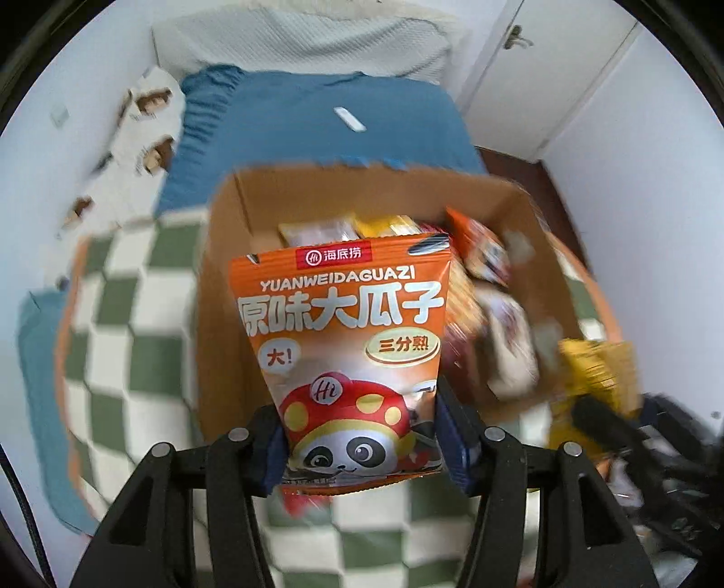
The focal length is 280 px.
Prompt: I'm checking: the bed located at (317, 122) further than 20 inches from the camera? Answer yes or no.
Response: yes

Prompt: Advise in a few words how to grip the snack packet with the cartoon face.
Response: Gently, without crushing it

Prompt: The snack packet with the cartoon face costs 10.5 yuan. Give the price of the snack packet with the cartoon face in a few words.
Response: 10.5 yuan

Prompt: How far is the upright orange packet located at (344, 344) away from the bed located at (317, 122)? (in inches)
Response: 40 inches

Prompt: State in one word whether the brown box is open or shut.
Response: Open

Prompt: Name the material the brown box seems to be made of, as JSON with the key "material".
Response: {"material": "cardboard"}

